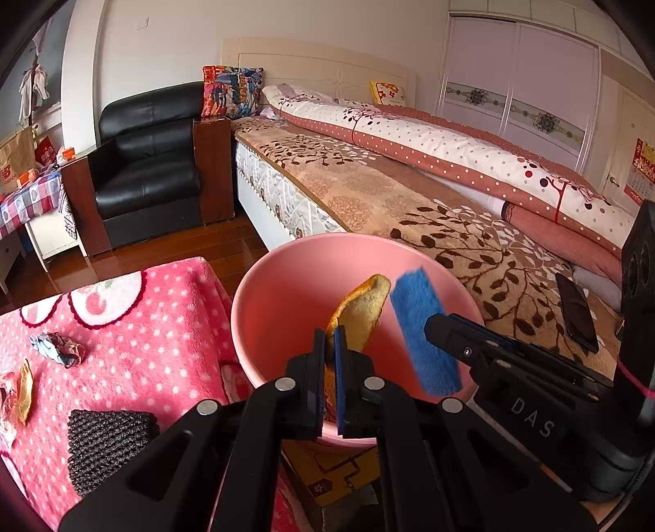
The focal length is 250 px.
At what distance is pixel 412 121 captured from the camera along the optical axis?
22.88 inches

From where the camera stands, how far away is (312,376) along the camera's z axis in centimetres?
8.7

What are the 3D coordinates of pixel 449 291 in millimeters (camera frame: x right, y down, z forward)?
(129, 23, 247)

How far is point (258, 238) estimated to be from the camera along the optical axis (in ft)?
3.801

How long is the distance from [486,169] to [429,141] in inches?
6.52

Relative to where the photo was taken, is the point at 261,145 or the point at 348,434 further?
the point at 261,145

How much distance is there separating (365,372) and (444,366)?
0.083 meters

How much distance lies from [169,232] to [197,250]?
231 mm

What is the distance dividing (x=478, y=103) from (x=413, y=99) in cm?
73.5

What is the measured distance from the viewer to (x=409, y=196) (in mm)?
445

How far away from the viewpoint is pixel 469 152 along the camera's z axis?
423 millimetres

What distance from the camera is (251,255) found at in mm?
1068

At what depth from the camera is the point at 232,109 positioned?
122.1 centimetres

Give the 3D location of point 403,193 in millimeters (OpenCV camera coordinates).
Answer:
(144, -146, 455)

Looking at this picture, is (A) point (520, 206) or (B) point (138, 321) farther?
(A) point (520, 206)

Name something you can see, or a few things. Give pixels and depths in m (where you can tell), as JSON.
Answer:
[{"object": "flat blue scouring sponge", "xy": [418, 326], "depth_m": 0.162}, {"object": "round pink plastic bin", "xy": [262, 287], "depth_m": 0.229}, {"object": "pink polka-dot blanket", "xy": [135, 343], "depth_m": 0.176}, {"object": "crumpled paper wad", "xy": [57, 348]}]

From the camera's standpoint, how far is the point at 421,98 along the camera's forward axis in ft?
6.775

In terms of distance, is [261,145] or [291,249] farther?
[261,145]
